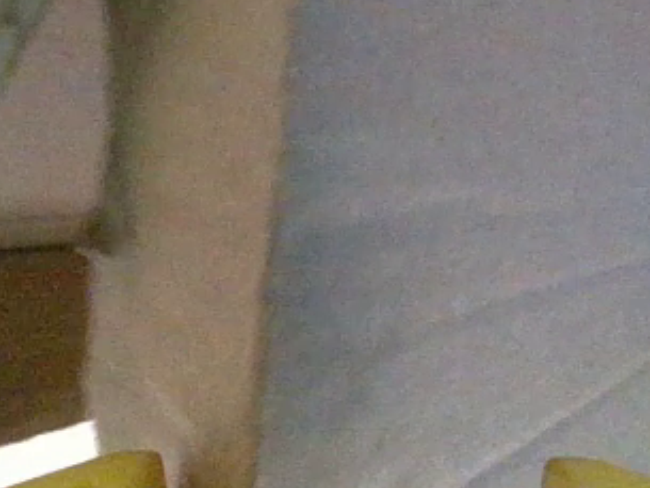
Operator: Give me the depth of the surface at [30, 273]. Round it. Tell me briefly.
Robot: Around 0.22 m.
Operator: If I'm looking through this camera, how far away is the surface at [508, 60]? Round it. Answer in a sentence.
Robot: The depth is 0.13 m.
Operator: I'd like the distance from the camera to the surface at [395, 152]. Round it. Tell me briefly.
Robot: Close to 0.10 m.
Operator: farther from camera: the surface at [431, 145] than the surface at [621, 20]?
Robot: no
